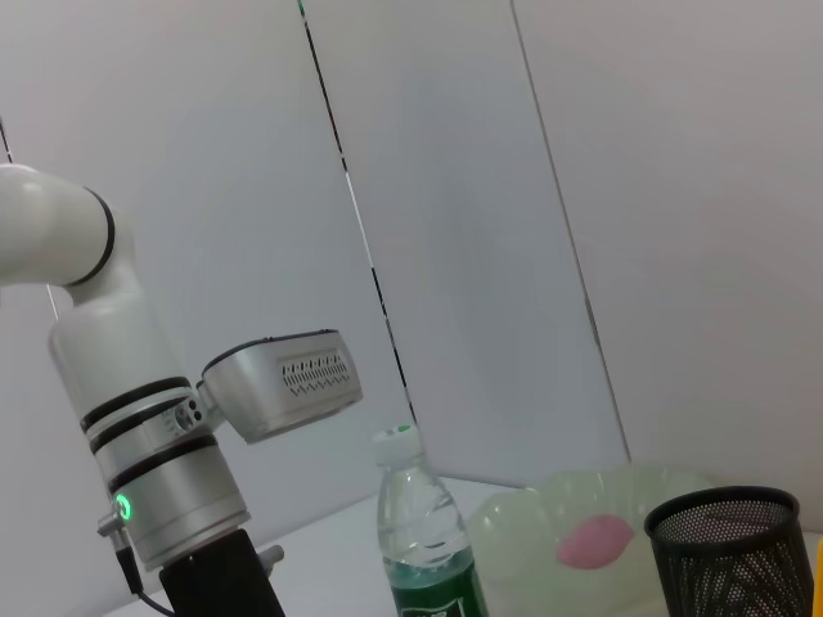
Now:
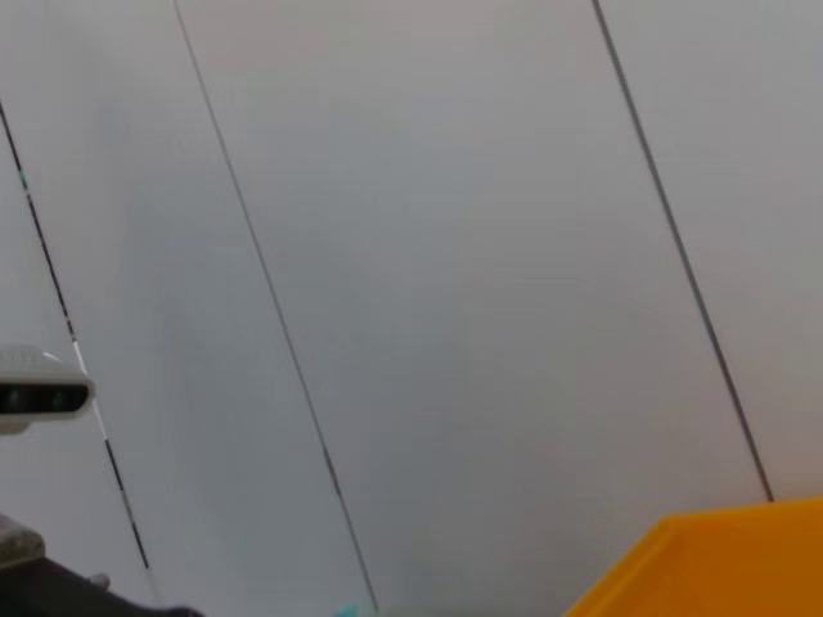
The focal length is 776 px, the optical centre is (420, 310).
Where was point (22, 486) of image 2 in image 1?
[302, 304]
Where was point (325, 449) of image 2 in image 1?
[587, 297]
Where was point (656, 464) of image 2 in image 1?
out of view
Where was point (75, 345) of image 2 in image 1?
[347, 177]
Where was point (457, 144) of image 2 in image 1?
out of view
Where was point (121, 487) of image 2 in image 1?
[384, 314]
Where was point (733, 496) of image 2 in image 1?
out of view
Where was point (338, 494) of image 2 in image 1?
[596, 343]
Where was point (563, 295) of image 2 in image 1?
out of view
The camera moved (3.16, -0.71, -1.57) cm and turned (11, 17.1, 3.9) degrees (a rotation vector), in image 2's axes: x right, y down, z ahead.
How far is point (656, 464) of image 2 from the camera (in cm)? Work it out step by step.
Match in image 1: out of view, so can't triangulate
Depth ≈ 55.8 cm
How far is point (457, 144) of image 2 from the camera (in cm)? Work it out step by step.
Match in image 1: out of view, so can't triangulate
Depth ≈ 61.2 cm
